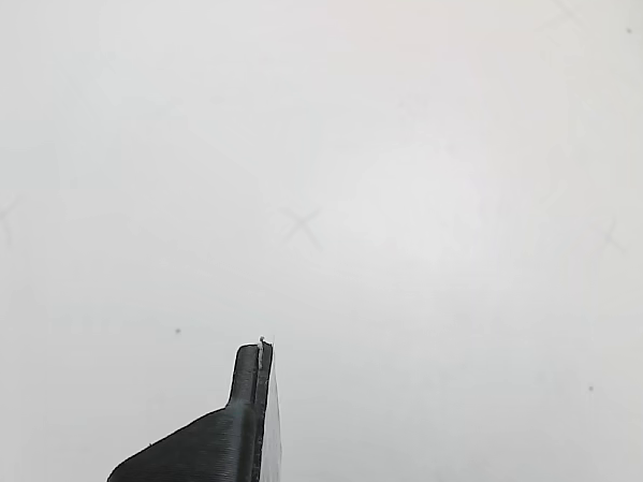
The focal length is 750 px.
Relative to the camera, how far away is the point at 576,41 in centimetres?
27.7

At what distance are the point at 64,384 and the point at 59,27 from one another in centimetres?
14.1

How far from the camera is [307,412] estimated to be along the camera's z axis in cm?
21.2

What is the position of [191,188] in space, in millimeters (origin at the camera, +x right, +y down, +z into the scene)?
(-42, -17, 239)

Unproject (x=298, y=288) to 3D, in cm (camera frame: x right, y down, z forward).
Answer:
(-0.7, 1.4, 22.8)

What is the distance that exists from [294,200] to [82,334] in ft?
0.266

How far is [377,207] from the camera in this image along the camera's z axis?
9.45 inches

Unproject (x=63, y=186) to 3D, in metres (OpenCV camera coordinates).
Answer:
(-0.087, -0.019, 0.236)

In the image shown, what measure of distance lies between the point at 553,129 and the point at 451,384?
104mm

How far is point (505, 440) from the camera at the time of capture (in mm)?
212

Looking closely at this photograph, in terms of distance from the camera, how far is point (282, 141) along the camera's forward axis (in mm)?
248

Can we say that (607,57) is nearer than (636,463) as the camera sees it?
No

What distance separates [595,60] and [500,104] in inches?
2.06

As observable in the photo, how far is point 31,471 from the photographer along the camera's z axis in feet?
0.649

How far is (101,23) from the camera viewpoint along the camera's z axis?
0.265 meters

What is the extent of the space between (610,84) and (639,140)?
0.027m

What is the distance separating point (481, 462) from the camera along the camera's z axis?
0.686 feet

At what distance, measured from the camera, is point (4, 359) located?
0.692 feet

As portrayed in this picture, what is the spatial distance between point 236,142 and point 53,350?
0.093 meters

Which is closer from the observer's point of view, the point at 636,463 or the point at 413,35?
the point at 636,463

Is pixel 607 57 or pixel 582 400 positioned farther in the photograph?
pixel 607 57
